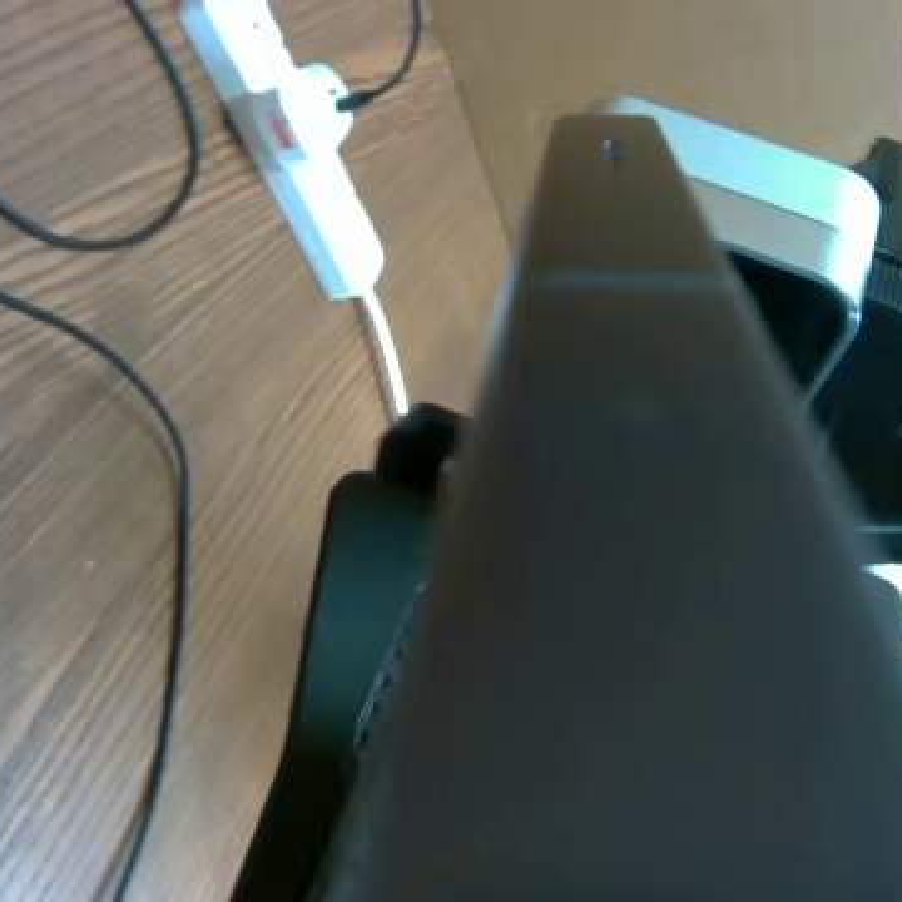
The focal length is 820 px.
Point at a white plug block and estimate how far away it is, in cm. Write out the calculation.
Pixel: (279, 98)
Endpoints: (254, 158), (340, 111)
Size in the image = sqrt((340 - 254)^2 + (158 - 111)^2) = 98 px
Real size ≈ 6.3 cm
Depth = focal length * real size / size in the image = 820 * 6.3 / 98 = 52.7 cm
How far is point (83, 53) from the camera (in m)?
0.411
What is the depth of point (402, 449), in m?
0.152
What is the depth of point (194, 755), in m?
0.437
